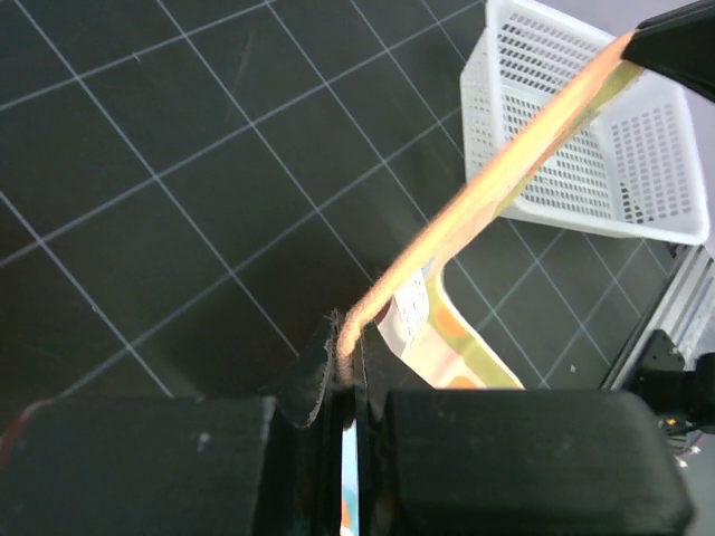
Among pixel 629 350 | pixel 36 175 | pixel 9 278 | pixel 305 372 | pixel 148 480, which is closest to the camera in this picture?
pixel 148 480

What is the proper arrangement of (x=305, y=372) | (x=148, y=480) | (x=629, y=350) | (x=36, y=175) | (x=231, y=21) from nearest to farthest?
(x=148, y=480) → (x=305, y=372) → (x=36, y=175) → (x=231, y=21) → (x=629, y=350)

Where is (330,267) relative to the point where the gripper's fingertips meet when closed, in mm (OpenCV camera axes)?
(-25, -21, 295)

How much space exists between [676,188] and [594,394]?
2.306 feet

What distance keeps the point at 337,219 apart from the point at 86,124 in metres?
0.24

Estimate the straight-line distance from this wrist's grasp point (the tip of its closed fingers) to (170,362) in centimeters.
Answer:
27.2

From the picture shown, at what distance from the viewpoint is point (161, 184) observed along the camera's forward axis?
0.39 metres

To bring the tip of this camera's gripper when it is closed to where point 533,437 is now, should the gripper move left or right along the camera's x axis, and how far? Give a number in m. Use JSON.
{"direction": "right", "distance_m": 0.016}

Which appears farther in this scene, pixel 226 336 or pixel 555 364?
pixel 555 364

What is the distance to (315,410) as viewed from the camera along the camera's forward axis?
0.07 m

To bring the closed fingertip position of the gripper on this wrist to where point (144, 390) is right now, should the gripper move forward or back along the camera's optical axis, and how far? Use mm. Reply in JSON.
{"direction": "forward", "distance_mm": 205}

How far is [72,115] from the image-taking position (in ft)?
1.23

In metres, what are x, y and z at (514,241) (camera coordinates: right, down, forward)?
(0.198, -0.036, 0.556)

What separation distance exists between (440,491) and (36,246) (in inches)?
16.11

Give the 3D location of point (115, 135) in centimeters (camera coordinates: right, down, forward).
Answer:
(-21.5, -12.0, 38.5)

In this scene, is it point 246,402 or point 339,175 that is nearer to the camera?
point 246,402

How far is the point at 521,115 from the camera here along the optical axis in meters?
0.60

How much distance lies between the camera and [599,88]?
215mm

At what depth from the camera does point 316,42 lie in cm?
49.4

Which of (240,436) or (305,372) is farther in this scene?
(305,372)

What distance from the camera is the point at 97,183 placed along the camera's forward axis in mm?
371

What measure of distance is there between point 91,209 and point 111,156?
51mm

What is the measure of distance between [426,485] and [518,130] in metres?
0.63

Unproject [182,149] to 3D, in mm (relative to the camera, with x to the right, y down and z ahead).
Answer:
(-164, -113, 407)

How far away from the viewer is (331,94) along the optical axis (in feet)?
1.60

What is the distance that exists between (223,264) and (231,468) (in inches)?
15.24

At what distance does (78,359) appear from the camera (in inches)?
13.37
